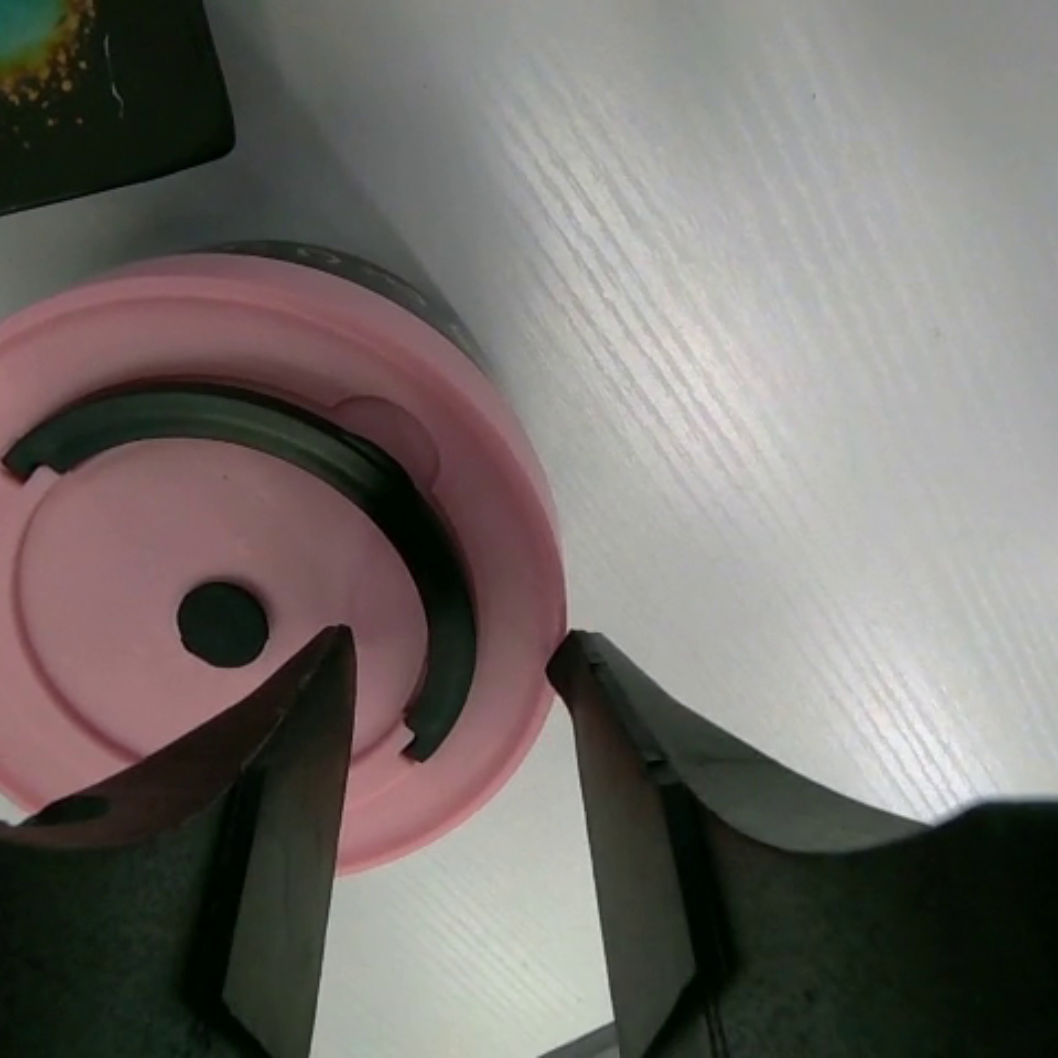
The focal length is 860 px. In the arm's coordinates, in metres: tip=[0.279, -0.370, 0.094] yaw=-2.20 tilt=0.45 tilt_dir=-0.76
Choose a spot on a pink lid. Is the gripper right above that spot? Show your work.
Pink lid: pixel (31, 594)
Going straight down, the gripper lands at: (467, 637)
Gap right in the picture: about -0.077 m
Gap up in the picture: about 0.007 m
Picture right, in the arm's axes = (cos(yaw), sin(yaw)) = (cos(-2.20), sin(-2.20)) = (-0.589, -0.808)
Picture up, in the arm's axes = (-sin(yaw), cos(yaw)) = (0.808, -0.589)
Move = gap right * picture right + gap up * picture up = -0.077 * (-0.589, -0.808) + 0.007 * (0.808, -0.589) = (0.051, 0.058) m
Target = tip + move = (0.279, -0.370) + (0.051, 0.058) = (0.330, -0.312) m
Length of the move = sqrt(0.051^2 + 0.058^2) = 0.077 m
Lined up (within 0.02 m)? 0.077 >= 0.02, so no
